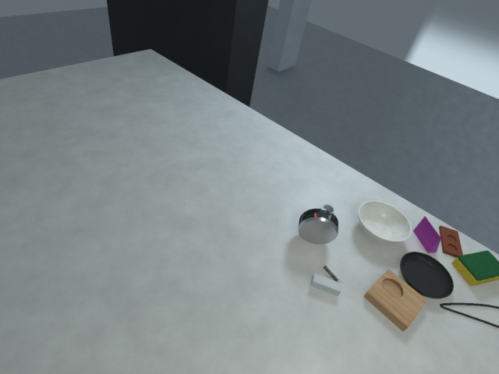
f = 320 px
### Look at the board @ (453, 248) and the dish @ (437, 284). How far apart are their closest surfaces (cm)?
5.9

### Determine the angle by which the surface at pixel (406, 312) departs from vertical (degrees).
90

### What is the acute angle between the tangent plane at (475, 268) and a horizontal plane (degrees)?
1

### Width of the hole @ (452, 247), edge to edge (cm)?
2.2

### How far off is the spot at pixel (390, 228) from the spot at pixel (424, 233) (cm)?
7.6

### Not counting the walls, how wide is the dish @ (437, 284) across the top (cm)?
10.8

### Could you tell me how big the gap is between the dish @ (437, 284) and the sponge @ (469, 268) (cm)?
4.4

